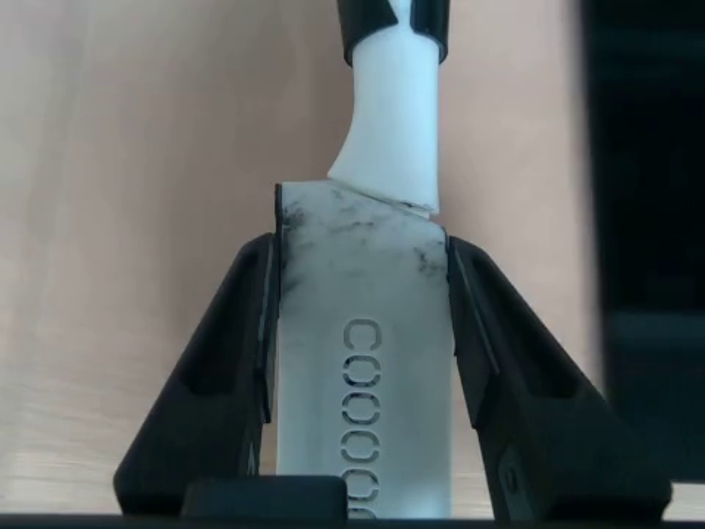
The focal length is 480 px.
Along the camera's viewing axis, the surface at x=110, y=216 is 19.3 centimeters out.
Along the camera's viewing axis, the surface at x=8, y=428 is 17.2 centimeters out.
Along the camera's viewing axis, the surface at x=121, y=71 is 20.7 centimeters out.
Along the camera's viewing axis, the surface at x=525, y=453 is 7.7 centimeters out.
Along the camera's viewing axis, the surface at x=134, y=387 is 18.0 centimeters out.
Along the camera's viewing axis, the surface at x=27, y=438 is 17.2 centimeters out.
